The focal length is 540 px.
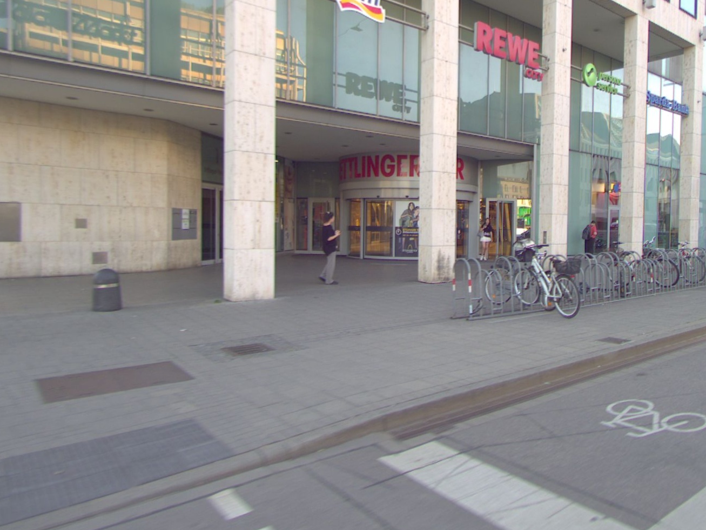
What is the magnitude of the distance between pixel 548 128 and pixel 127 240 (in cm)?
1269

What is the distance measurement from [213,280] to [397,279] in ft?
14.9

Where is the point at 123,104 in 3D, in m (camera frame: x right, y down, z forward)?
(-5.75, -3.92, 14.12)

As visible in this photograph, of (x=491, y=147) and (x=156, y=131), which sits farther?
(x=491, y=147)

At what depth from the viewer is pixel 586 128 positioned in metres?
22.4

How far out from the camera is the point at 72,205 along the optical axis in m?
14.5

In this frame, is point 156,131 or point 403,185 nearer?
point 156,131

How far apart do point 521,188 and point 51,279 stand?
16.9 meters

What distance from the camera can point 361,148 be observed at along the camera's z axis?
21.0 m

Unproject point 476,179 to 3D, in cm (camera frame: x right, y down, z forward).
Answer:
(518, -342, 2191)

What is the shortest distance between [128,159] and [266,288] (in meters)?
6.86

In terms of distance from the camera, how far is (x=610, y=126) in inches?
921

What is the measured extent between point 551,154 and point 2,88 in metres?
14.4

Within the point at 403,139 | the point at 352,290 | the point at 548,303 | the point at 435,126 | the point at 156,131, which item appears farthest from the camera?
the point at 403,139

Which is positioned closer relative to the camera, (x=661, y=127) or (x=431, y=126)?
(x=431, y=126)

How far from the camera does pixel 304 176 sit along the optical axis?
25.1 metres

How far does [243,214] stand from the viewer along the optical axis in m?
10.6

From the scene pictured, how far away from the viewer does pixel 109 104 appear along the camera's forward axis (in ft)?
46.8

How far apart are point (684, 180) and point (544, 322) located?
18.6 m

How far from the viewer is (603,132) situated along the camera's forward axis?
23.1 m

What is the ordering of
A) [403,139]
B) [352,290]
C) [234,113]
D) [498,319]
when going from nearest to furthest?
[498,319] → [234,113] → [352,290] → [403,139]

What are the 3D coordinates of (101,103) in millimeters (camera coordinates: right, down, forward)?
(-6240, -3910, 14049)

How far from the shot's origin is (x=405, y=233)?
21.1 metres
